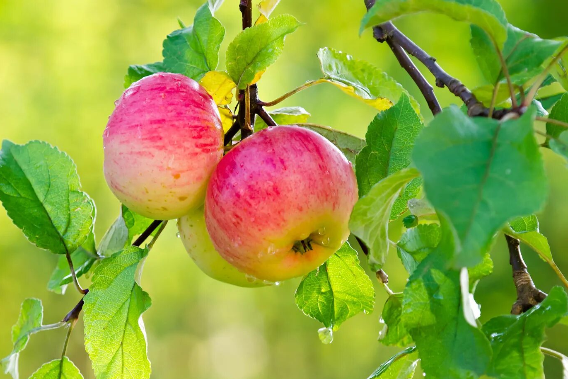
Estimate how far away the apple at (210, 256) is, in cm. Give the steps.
Opposite edges: (192, 211), (256, 287)
Physical span ≈ 4.5 cm
Apparent span = √((256 − 192)² + (287 − 211)²) = 99 px
Focal length ≈ 3490 px
Depth = focal length × physical span / apparent span = 3490 × 4.5 / 99 = 158.6 cm
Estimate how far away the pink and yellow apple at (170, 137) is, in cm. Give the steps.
Opposite edges: (163, 72), (163, 220)
Physical span ≈ 6.5 cm
Apparent span = 220 − 72 = 148 px
Depth = focal length × physical span / apparent span = 3490 × 6.5 / 148 = 153.3 cm
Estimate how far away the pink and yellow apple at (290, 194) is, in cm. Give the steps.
Opposite edges: (280, 125), (280, 281)
Physical span ≈ 6.8 cm
Apparent span = 281 − 125 = 156 px
Depth = focal length × physical span / apparent span = 3490 × 6.8 / 156 = 152.1 cm
